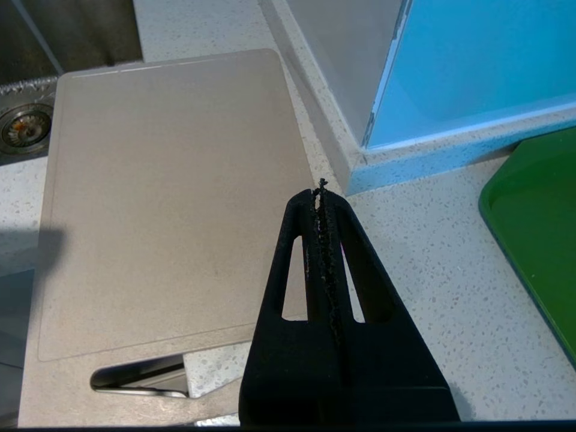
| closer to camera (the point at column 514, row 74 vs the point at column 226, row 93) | the point at column 514, row 74 |
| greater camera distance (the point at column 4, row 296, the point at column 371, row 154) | the point at column 4, row 296 |
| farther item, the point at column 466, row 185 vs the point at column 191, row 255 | the point at column 466, row 185 |
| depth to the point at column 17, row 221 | 34.5 cm |
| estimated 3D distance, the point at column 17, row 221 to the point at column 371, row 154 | 32.4 cm |
